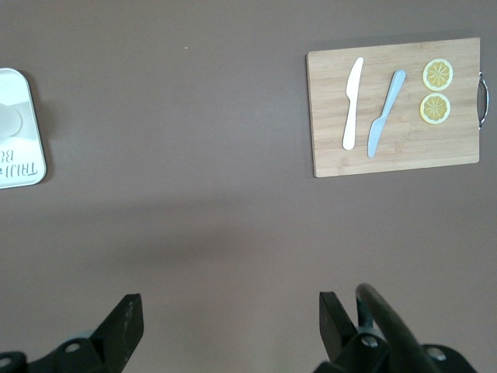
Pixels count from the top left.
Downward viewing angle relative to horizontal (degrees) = 84
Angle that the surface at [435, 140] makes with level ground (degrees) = 1
